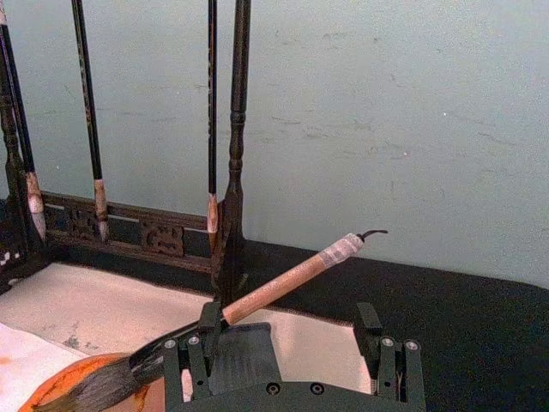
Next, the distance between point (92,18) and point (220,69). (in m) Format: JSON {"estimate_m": 0.199}
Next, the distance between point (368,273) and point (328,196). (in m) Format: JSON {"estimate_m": 0.117}
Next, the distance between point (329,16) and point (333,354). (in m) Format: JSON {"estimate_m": 0.370}
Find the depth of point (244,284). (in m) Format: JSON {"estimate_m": 0.378}
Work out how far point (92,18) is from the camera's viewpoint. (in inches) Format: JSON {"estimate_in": 18.4}
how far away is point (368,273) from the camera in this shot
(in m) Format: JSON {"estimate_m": 0.442}
